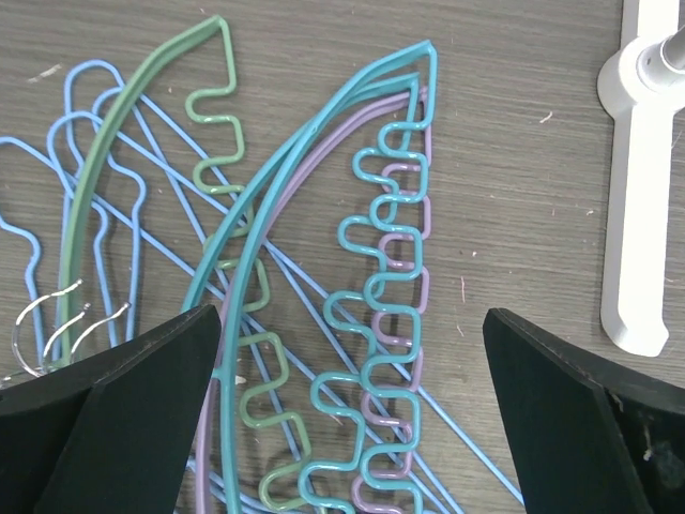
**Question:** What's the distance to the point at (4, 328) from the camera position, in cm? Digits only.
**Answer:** 29

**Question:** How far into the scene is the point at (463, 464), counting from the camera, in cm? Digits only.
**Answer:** 28

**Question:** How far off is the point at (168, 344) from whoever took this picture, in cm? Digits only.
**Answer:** 11

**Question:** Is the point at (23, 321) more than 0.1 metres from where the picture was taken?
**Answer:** Yes

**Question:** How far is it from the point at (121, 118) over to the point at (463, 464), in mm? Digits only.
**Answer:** 308

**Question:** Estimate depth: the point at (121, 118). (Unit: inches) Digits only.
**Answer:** 12

